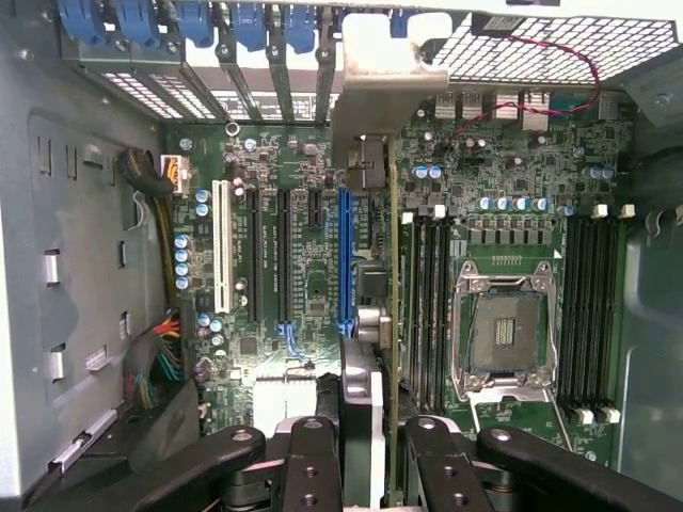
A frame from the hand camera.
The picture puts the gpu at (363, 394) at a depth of 12.0 centimetres.
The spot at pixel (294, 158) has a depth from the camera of 28.1 centimetres.
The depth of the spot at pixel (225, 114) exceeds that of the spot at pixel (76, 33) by 10.2 centimetres.
